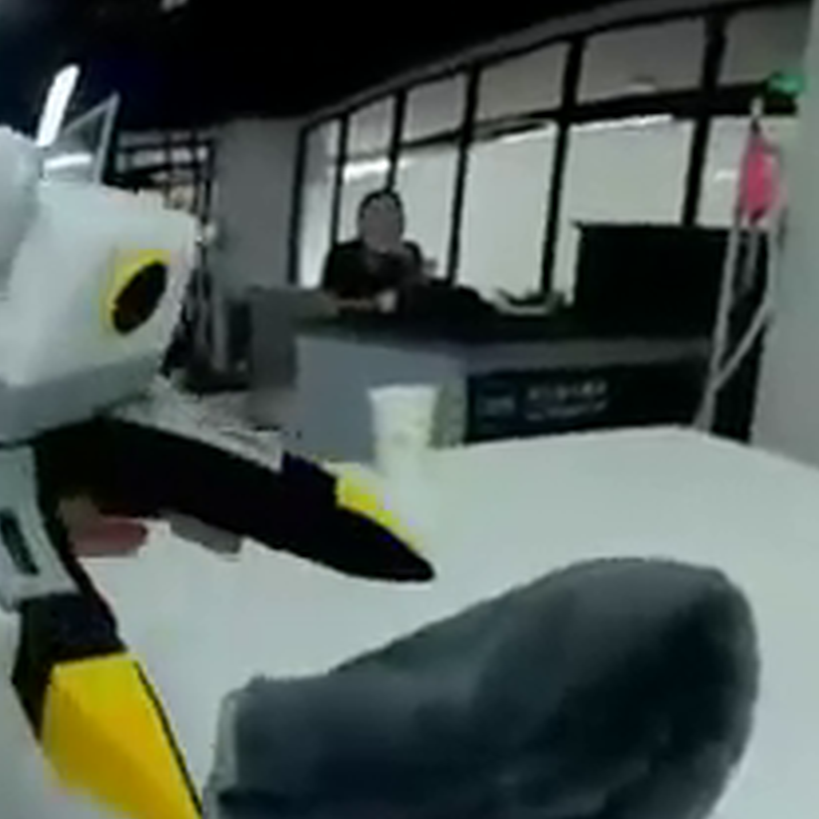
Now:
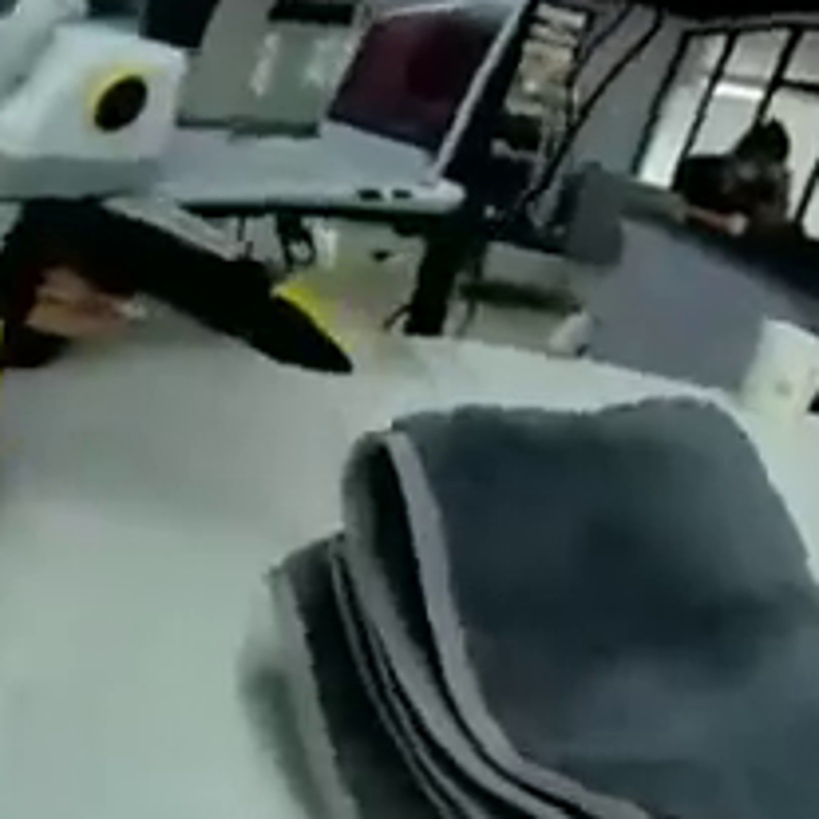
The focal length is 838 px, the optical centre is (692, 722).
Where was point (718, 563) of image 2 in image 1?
moved
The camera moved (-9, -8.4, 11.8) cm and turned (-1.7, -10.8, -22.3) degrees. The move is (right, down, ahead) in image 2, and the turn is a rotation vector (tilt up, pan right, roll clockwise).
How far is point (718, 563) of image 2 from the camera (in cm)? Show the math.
Match in image 1: it moved, so can't triangulate
Depth ≈ 25.7 cm
